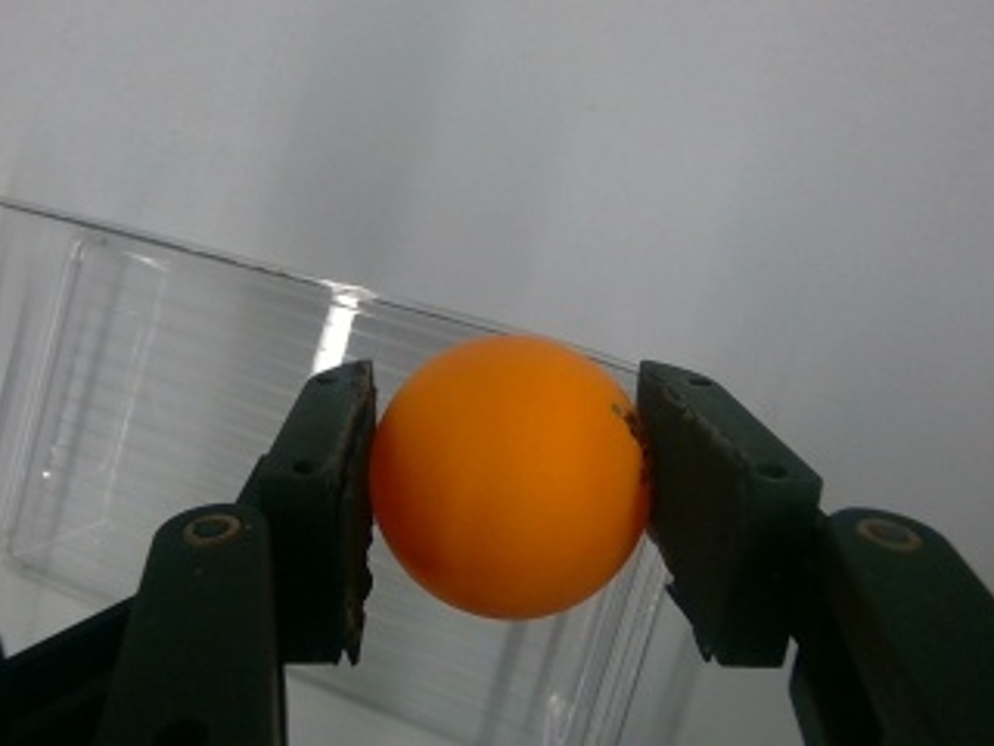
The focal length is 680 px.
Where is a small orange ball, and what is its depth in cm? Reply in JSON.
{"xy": [507, 477], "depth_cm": 7.4}
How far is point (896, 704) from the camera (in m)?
0.046
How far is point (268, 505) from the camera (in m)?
0.068
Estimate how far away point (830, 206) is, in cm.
23.4
